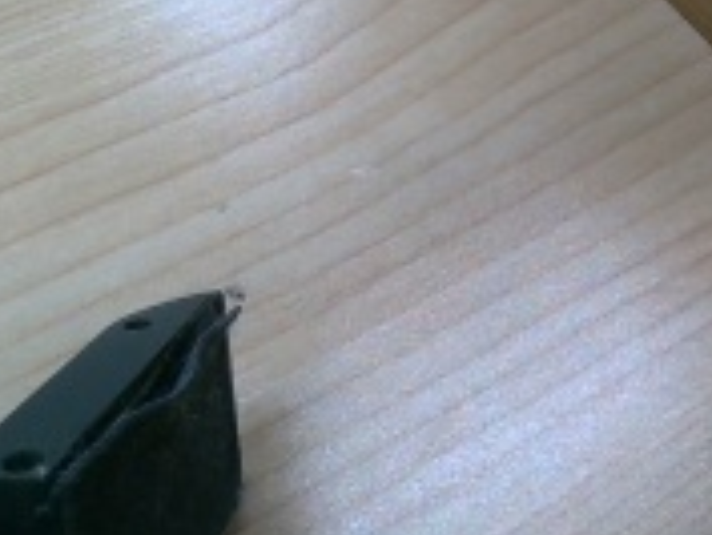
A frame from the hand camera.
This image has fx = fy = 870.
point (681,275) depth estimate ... 0.109 m
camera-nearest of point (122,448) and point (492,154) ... point (122,448)
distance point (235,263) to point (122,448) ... 0.053 m
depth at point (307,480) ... 0.102 m
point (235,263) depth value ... 0.119 m
